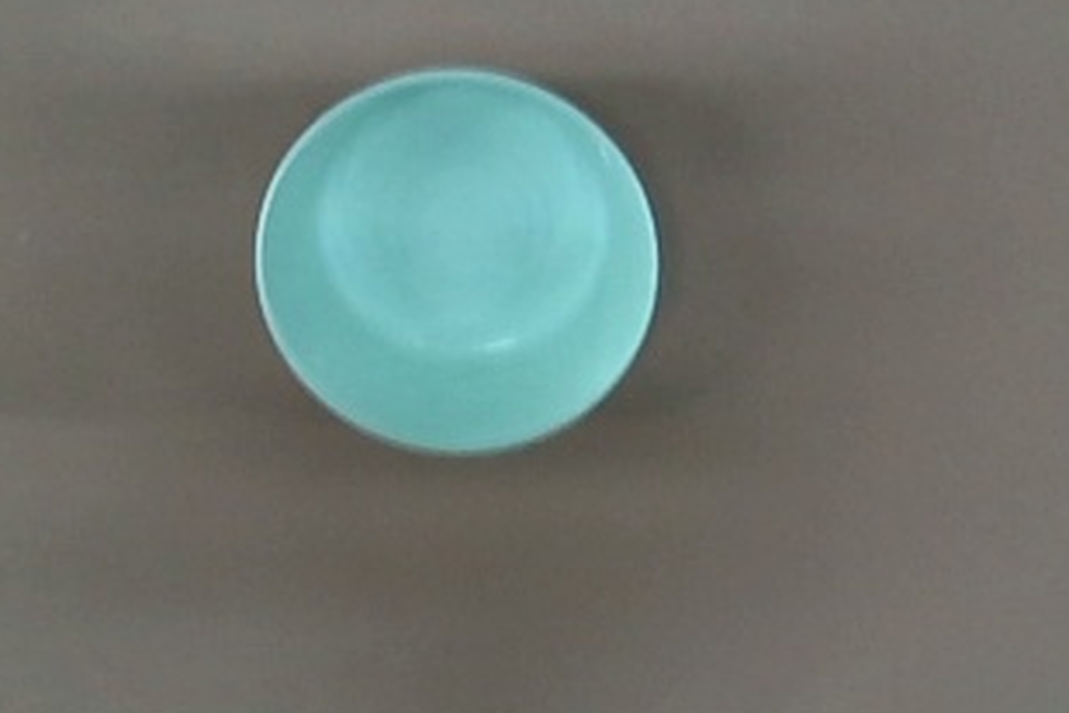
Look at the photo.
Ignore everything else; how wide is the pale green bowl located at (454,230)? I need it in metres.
0.123 metres
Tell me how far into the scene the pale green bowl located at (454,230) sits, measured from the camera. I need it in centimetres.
43.6 centimetres
